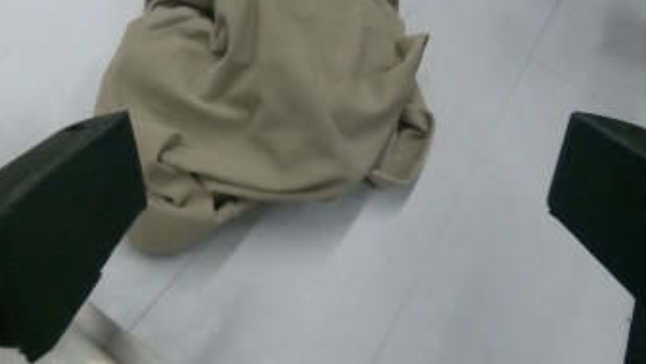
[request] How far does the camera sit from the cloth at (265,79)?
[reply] around 18.0 cm
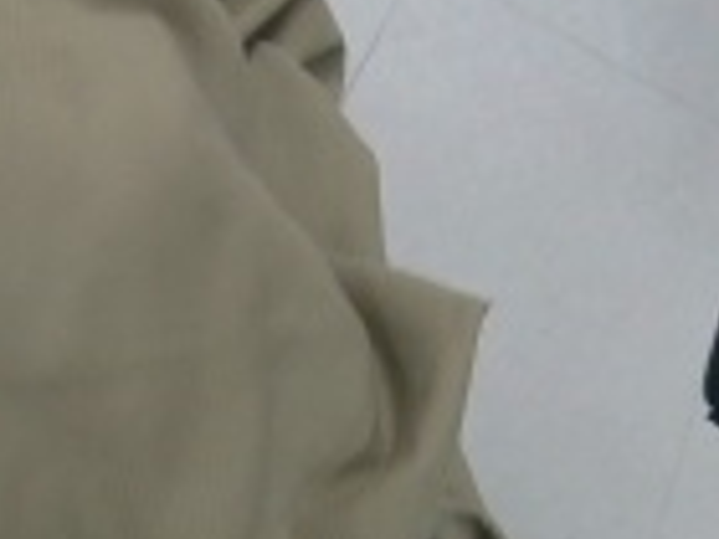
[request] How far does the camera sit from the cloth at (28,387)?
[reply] around 12.9 cm
